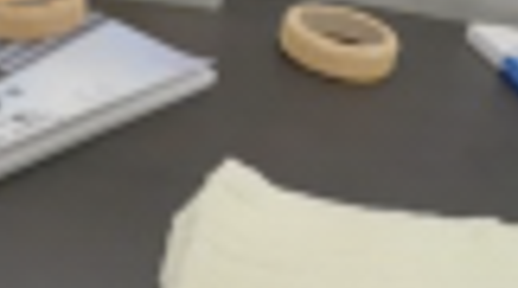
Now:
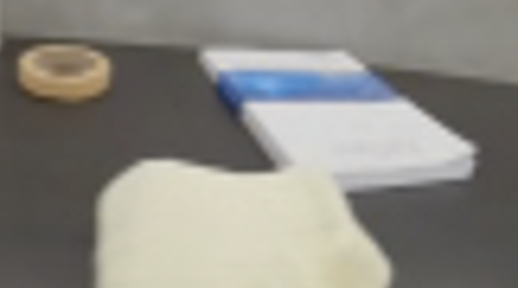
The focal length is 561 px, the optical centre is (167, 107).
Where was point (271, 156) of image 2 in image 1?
out of view
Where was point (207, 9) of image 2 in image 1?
out of view
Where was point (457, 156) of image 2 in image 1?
out of view
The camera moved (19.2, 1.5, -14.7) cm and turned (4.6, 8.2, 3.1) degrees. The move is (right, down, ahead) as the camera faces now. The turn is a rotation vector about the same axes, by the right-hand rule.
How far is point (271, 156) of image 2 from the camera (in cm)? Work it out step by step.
Match in image 1: out of view, so can't triangulate
Depth by eye ≈ 51.9 cm
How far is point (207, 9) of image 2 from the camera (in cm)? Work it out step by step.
Match in image 1: out of view, so can't triangulate
Depth by eye ≈ 75.7 cm
